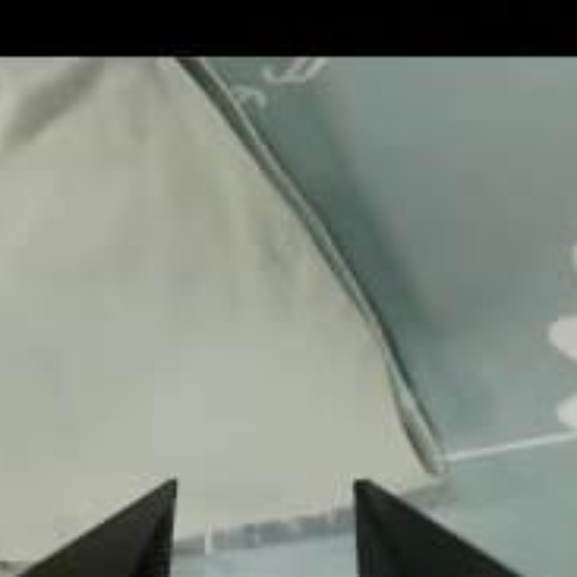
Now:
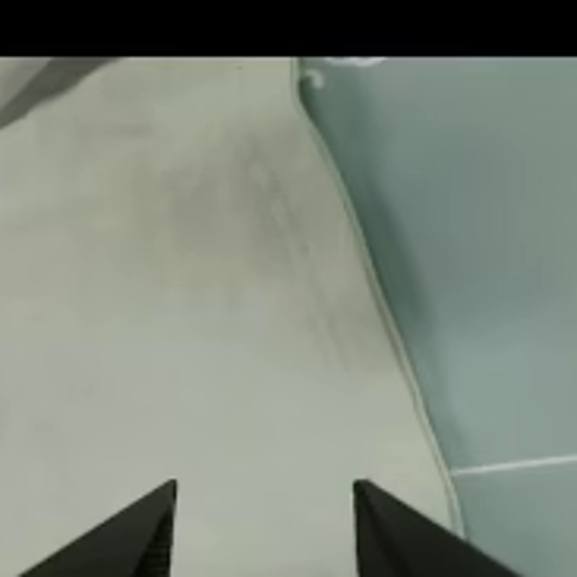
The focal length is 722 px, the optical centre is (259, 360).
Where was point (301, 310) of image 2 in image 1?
[275, 307]
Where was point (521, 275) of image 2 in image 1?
[466, 263]
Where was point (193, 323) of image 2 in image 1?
[185, 324]
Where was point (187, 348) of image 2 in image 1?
[182, 347]
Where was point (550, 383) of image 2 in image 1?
[504, 366]
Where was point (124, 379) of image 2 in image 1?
[132, 379]
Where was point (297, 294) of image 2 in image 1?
[271, 292]
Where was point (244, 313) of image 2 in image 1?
[227, 312]
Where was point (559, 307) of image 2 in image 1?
[504, 292]
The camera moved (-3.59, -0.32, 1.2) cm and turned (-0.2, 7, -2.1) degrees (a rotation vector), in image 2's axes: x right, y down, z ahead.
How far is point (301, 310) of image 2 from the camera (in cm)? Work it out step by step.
Match in image 1: (275, 307)
Lens distortion: small
Without the rotation = (275, 307) rotated by (0.2, -7, 2.1) degrees = (189, 303)
Shift in x = 189 - 301 = -112 px
Pixels from centre = 189 - 259 = -70 px
Depth = (focal length × move right - pixels from centre × move ahead) / shift = (722 × (-3.59) - (-70) × 1.2) / (-112) = (-2591.98 - (-84)) / (-112) = -2507.98 / (-112) = 22.4 cm
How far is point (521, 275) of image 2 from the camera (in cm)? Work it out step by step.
Match in image 1: (466, 263)
Lens distortion: small
Without the rotation = (466, 263) rotated by (0.2, -7, 2.1) degrees = (377, 269)
Shift in x = 377 - 521 = -144 px
Pixels from centre = 377 - 259 = 118 px
Depth = (focal length × move right - pixels from centre × move ahead) / shift = (722 × (-3.59) - 118 × 1.2) / (-144) = (-2591.98 - 141.6) / (-144) = -2733.58 / (-144) = 19.0 cm
